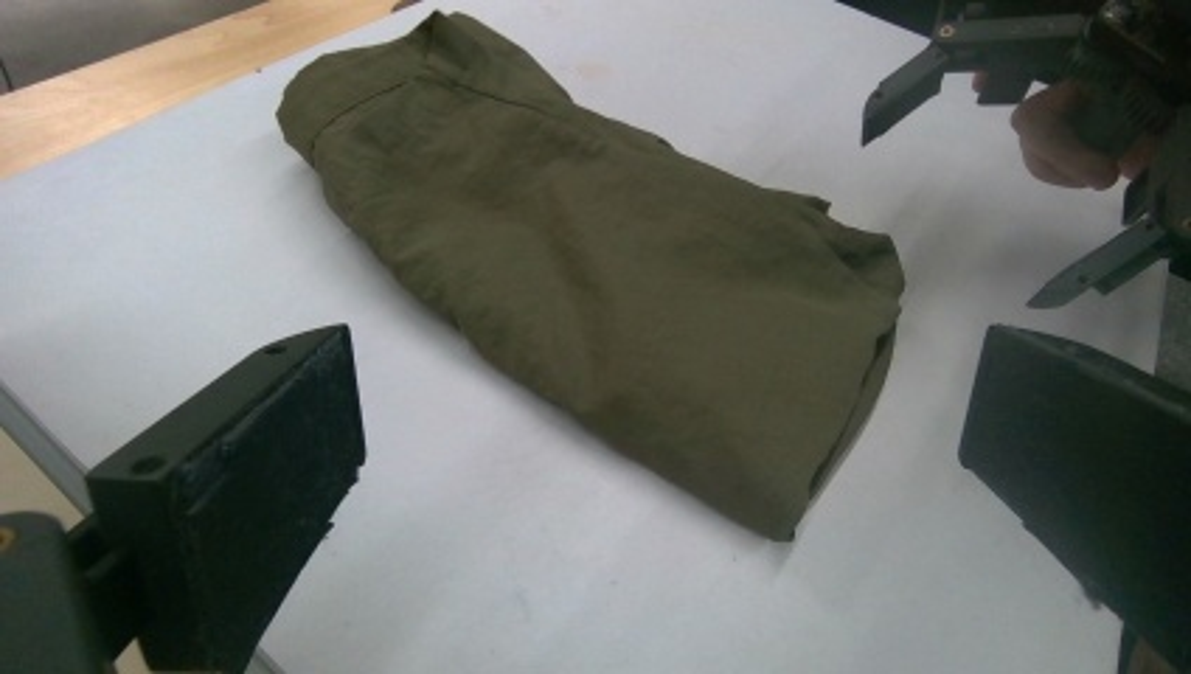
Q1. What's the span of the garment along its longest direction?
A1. 11.6 inches

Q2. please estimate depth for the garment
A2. 10.2 inches

